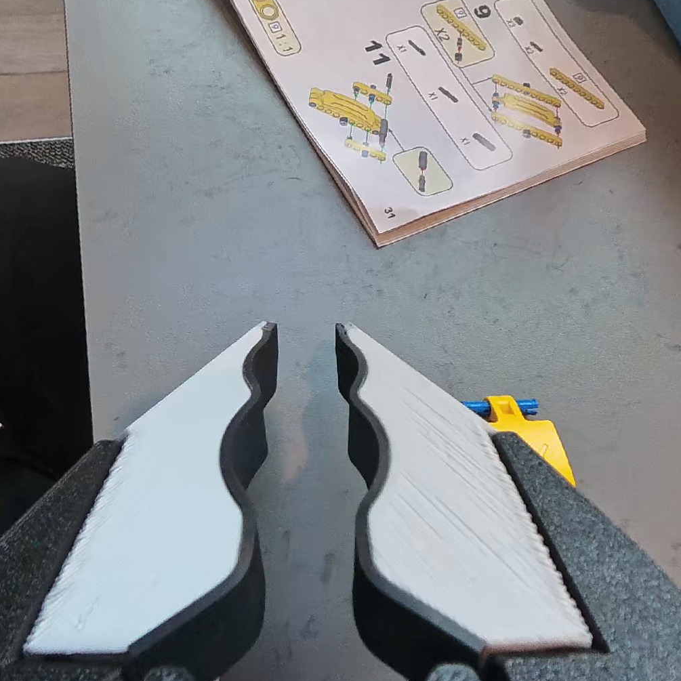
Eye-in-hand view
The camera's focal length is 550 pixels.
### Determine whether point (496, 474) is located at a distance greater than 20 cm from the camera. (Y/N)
N

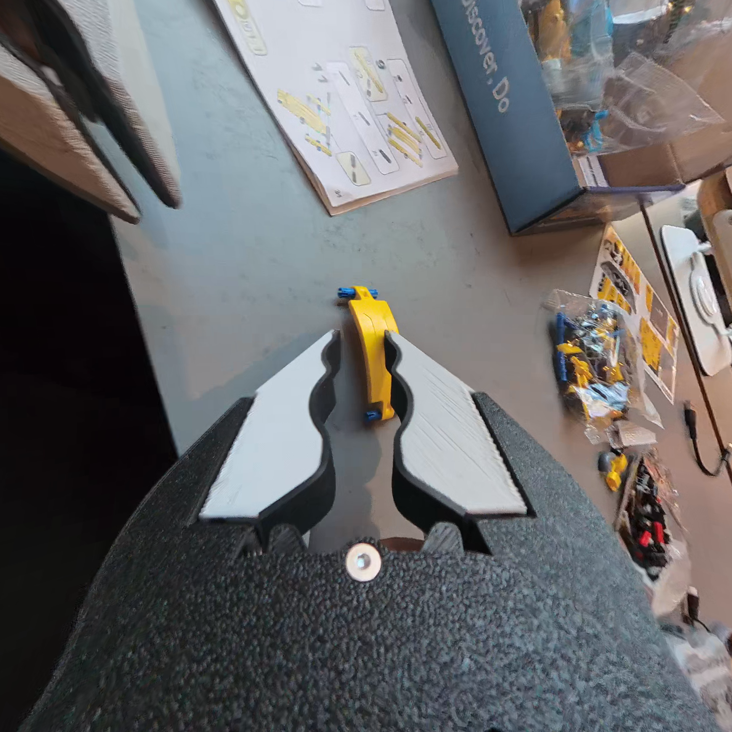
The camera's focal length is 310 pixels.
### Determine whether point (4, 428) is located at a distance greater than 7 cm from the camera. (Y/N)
Y

